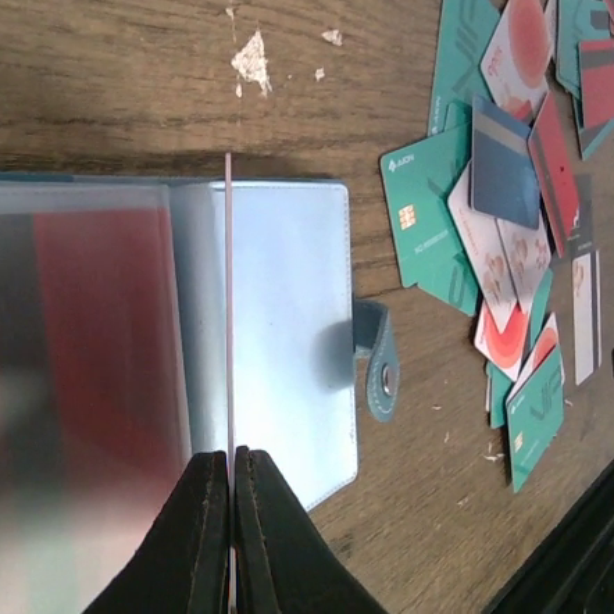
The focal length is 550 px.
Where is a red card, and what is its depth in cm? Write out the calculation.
Location: (600, 75)
Edge pixels: (598, 41), (602, 124)
Apparent size = sqrt((602 - 598)**2 + (124 - 41)**2) = 83 px
Actual size ~ 5.5 cm
Depth = focal length * actual size / apparent size = 550 * 5.5 / 83 = 36.4 cm
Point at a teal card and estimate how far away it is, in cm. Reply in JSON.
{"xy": [467, 24], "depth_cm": 24.9}
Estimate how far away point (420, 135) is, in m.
0.226
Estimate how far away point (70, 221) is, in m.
0.110
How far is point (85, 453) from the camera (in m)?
0.114
